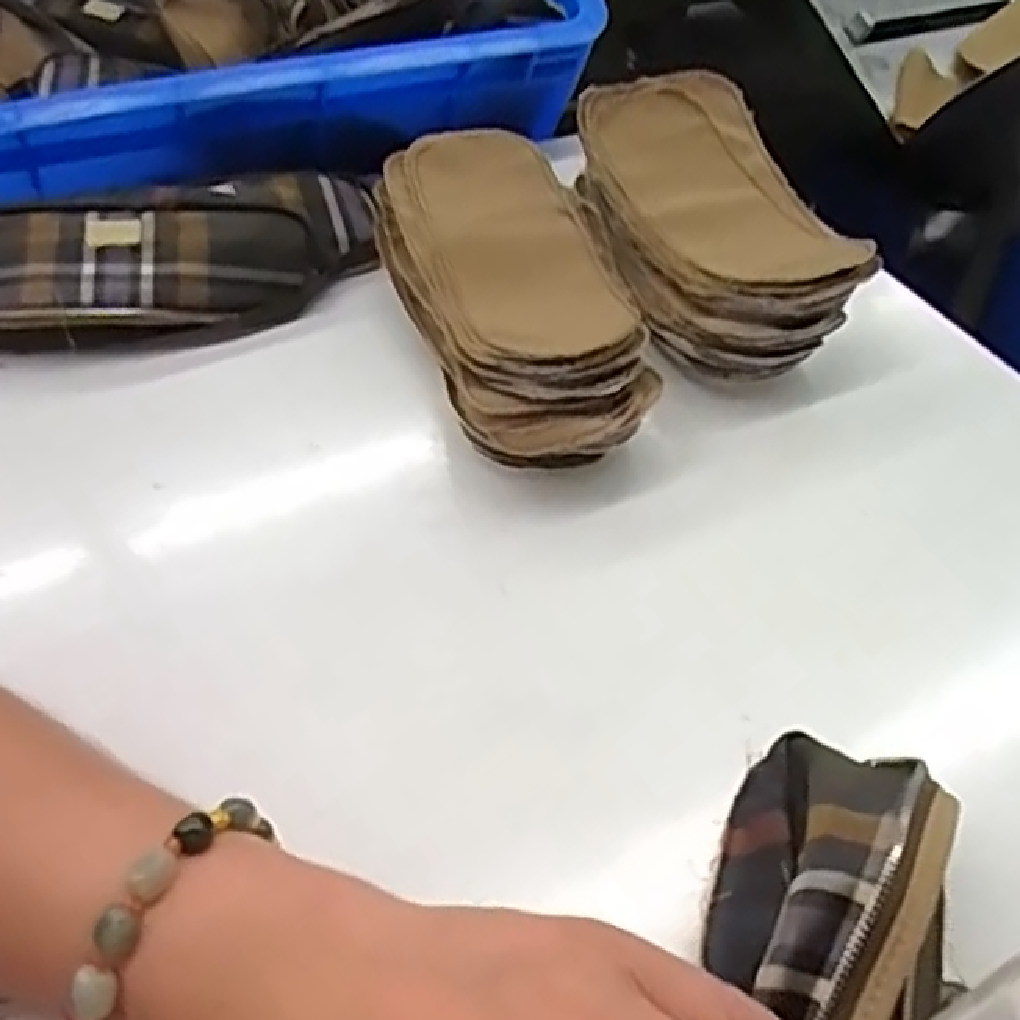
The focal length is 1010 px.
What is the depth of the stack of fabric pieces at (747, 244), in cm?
52.6
